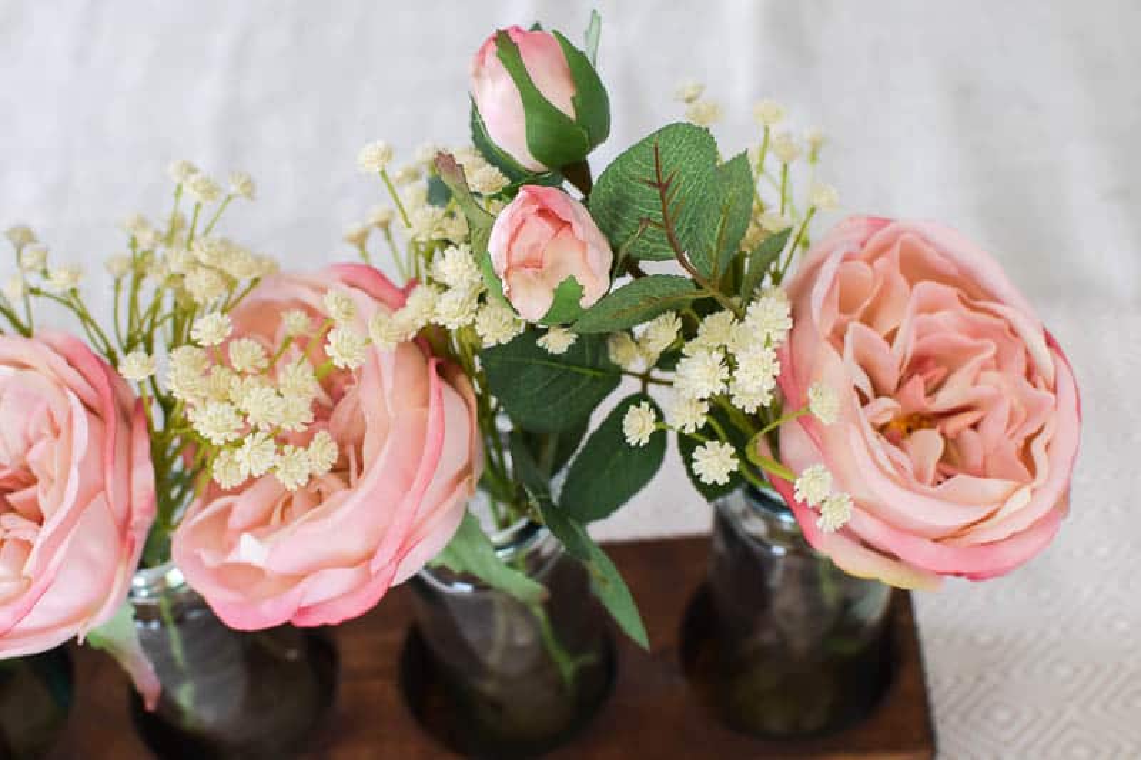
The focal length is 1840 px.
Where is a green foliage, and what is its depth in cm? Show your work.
Pixel: (578, 545)
Edges: (509, 442), (646, 648)
Span in pixels = √((646 - 509)² + (648 - 442)²) = 247 px
Real span ≈ 6.2 cm
Distance = focal length × real span / span in pixels = 1840 × 6.2 / 247 = 46.2 cm
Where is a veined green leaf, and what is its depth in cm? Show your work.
Pixel: (653, 181)
Edges: (636, 257), (692, 124)
Span in pixels = √((692 - 636)² + (257 - 124)²) = 144 px
Real span ≈ 3.1 cm
Distance = focal length × real span / span in pixels = 1840 × 3.1 / 144 = 39.6 cm
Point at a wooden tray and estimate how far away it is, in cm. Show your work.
Pixel: (616, 730)
Edges: (74, 709), (923, 680)
Span in pixels = √((923 - 74)² + (709 - 680)²) = 849 px
Real span ≈ 26.3 cm
Distance = focal length × real span / span in pixels = 1840 × 26.3 / 849 = 57.0 cm
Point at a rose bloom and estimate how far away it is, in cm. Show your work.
Pixel: (927, 405)
Edges: (865, 217), (981, 576)
Span in pixels = √((981 - 865)² + (576 - 217)²) = 377 px
Real span ≈ 9.0 cm
Distance = focal length × real span / span in pixels = 1840 × 9.0 / 377 = 43.9 cm
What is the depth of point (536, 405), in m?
0.449
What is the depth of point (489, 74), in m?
0.401
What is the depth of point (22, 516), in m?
0.445
